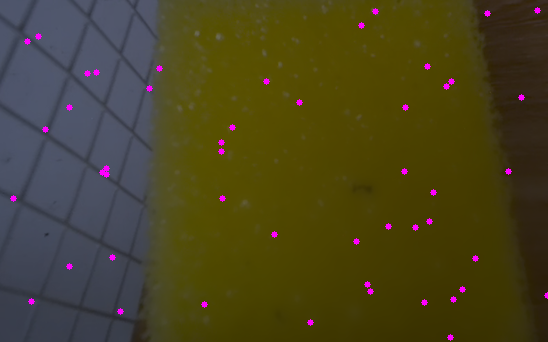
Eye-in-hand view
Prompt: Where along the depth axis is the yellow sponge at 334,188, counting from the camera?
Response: Roughly 84 millimetres

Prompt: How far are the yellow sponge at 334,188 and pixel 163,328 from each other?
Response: Roughly 36 millimetres

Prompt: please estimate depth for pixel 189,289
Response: Roughly 85 millimetres

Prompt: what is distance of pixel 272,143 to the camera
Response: Roughly 87 millimetres

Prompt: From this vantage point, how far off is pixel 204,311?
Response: Roughly 84 millimetres

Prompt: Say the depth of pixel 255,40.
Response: Roughly 92 millimetres

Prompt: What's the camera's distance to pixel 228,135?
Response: Roughly 89 millimetres

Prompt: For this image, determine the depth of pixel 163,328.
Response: Roughly 84 millimetres

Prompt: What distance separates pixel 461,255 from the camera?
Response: Roughly 79 millimetres

